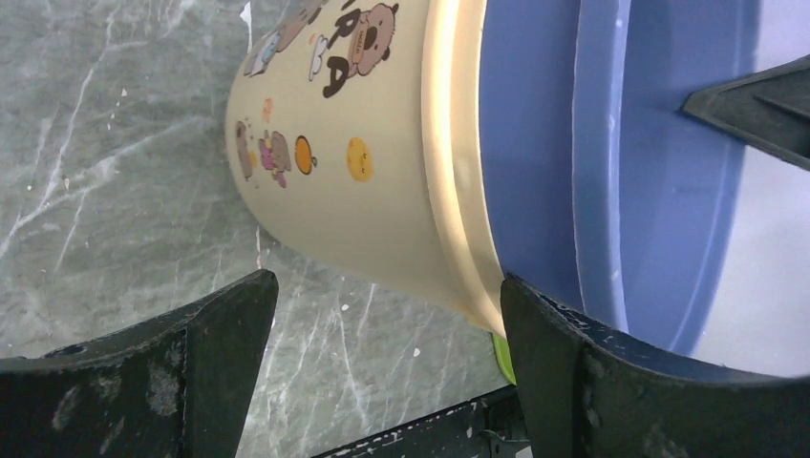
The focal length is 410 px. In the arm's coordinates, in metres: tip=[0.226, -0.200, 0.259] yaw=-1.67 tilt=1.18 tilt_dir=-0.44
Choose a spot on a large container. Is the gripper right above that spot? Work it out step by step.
Large container: at (442, 123)
Where the gripper would land: (208, 290)
Gap right in the picture: about -0.006 m (measured parallel to the ground, though from here the point appears right of the landing spot)
Gap up in the picture: about 0.047 m
Picture right, in the arm's axes = (cos(yaw), sin(yaw)) = (cos(-1.67), sin(-1.67)) = (-0.099, -0.995)
Picture up, in the arm's axes = (-sin(yaw), cos(yaw)) = (0.995, -0.099)
Move = gap right * picture right + gap up * picture up = -0.006 * (-0.099, -0.995) + 0.047 * (0.995, -0.099) = (0.047, 0.001) m
New position = tip + move = (0.226, -0.200) + (0.047, 0.001) = (0.273, -0.199) m
Distance to move = sqrt(0.047^2 + 0.001^2) = 0.047 m
Lined up (within 0.02 m)? 0.047 >= 0.02, so no
